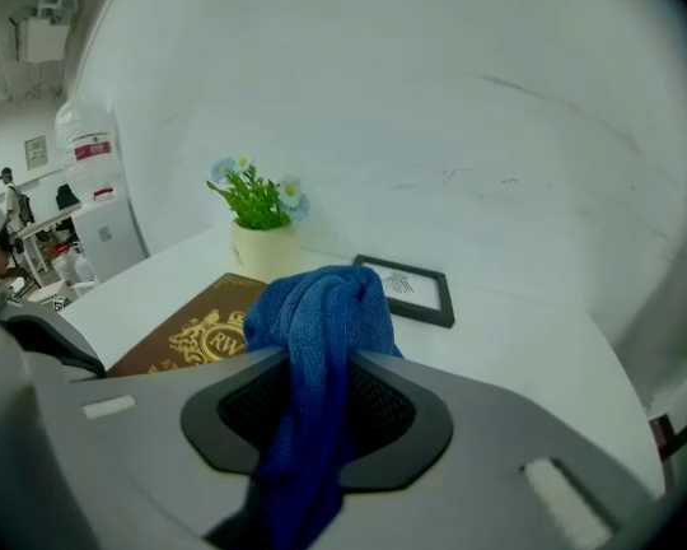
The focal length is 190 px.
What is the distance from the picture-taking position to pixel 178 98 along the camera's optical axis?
0.25 m

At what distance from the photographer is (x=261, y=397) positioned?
0.237 ft

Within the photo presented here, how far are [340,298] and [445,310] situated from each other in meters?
0.18

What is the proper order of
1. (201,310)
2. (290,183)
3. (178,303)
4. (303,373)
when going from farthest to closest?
(178,303) → (290,183) → (201,310) → (303,373)

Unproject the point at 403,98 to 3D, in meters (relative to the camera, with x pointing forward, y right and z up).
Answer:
(0.187, 0.085, 0.226)

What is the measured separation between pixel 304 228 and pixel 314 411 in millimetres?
296

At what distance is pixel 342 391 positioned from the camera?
0.295 ft

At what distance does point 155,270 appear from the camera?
0.24 meters

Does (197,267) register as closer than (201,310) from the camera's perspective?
No

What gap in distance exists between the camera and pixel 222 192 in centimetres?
21.2

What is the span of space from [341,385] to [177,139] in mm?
614

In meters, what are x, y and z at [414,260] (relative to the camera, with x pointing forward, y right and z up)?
(0.301, 0.114, 0.022)

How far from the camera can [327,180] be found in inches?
10.89

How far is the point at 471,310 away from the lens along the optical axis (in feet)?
0.81

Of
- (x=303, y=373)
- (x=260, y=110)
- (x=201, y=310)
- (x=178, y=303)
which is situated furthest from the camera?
(x=260, y=110)

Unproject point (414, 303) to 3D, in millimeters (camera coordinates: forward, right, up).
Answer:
(243, 91, -38)

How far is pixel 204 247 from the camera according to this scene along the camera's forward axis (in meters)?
0.32

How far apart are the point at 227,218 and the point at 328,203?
10.14 inches

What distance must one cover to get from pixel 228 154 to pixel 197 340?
0.36 metres

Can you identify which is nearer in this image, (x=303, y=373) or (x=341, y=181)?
(x=303, y=373)

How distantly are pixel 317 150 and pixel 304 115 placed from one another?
0.06 meters

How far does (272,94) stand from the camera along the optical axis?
22.1 cm

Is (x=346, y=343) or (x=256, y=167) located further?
(x=256, y=167)
